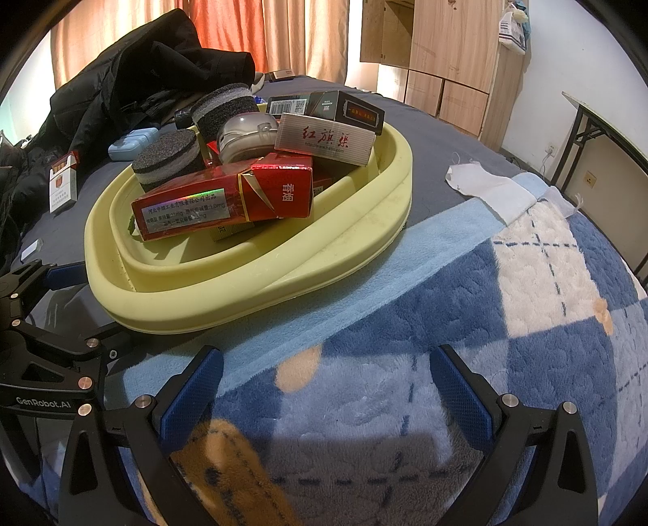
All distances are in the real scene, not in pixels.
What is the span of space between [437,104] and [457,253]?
200.5cm

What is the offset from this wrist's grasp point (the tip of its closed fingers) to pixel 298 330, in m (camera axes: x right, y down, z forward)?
(-0.013, -0.009, -0.014)

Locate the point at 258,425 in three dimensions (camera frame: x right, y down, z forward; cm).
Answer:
(-2.7, 6.4, 8.8)

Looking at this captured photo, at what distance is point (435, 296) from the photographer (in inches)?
5.00

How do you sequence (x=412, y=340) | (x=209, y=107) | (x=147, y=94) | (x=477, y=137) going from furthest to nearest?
1. (x=477, y=137)
2. (x=147, y=94)
3. (x=209, y=107)
4. (x=412, y=340)

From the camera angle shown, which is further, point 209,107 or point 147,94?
point 147,94

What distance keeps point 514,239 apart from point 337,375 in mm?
170

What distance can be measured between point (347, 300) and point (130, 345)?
12.1 centimetres

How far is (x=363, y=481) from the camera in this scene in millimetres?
72

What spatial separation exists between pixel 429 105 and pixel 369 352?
213.7cm

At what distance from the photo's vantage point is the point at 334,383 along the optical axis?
0.321ft

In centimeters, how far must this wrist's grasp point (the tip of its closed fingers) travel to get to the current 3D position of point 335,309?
1.9

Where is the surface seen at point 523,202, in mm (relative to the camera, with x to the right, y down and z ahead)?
(192, -65, 186)

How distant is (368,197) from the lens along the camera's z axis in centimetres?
12.4

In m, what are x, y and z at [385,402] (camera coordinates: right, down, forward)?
(0.025, 0.054, 0.092)

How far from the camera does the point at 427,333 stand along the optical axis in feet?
0.373

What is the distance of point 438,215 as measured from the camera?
0.171 m

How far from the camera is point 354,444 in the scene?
0.082m

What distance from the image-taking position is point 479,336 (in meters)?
0.111

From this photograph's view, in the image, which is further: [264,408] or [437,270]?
[437,270]

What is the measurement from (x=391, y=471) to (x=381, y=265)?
0.104m

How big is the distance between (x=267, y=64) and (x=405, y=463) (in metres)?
2.103

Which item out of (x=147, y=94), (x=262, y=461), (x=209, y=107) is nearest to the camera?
(x=262, y=461)

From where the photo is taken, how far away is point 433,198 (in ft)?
0.638

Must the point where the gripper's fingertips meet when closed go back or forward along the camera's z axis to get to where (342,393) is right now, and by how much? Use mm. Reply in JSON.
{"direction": "back", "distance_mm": 34}

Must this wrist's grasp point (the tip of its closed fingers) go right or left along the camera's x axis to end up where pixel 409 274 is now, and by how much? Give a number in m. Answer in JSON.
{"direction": "right", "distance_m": 0.045}

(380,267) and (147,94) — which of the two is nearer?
(380,267)
